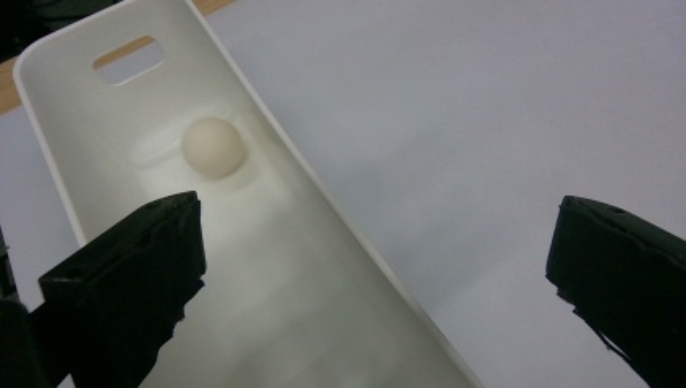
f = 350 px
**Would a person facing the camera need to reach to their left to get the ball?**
no

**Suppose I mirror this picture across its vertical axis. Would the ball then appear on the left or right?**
right

